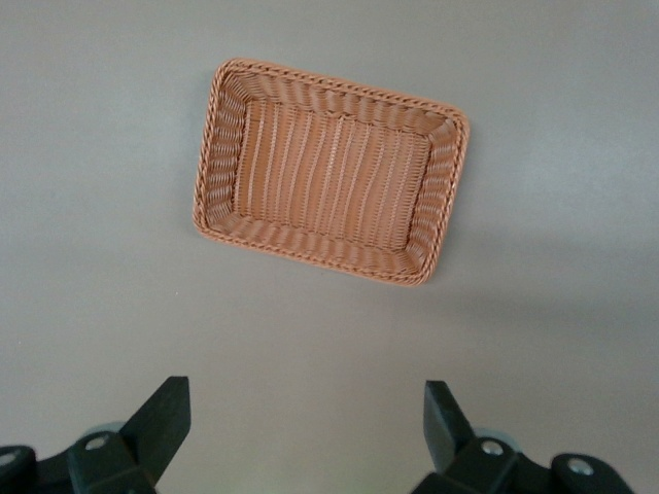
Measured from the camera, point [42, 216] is 62.9 cm away.
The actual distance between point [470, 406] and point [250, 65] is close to 60.4 cm.
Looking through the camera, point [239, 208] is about 60.7 cm away.
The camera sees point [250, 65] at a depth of 51.8 cm.
